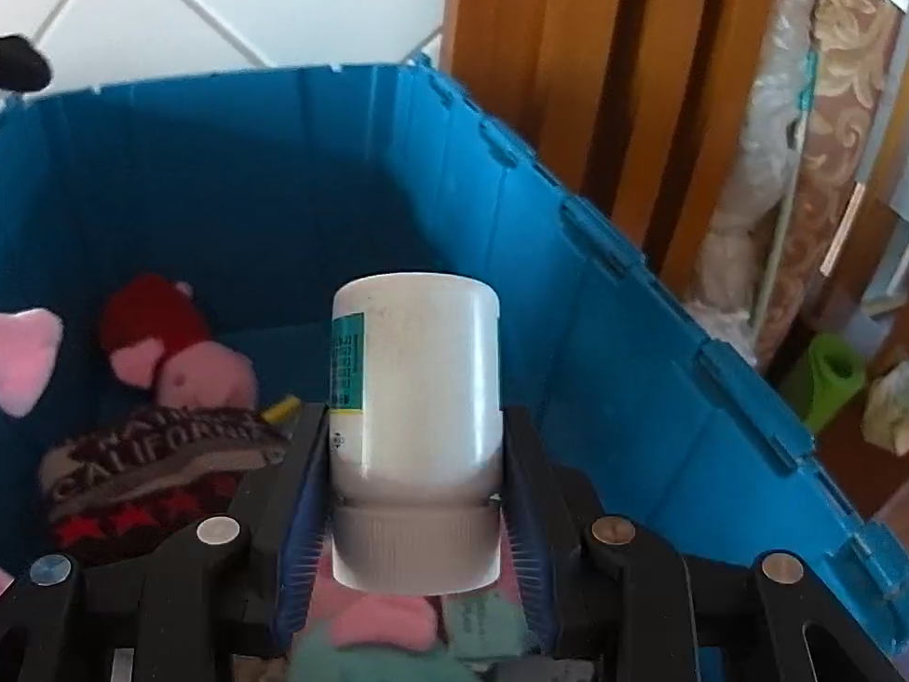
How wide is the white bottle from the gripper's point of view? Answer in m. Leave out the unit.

0.033

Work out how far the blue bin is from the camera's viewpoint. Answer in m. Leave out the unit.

0.531

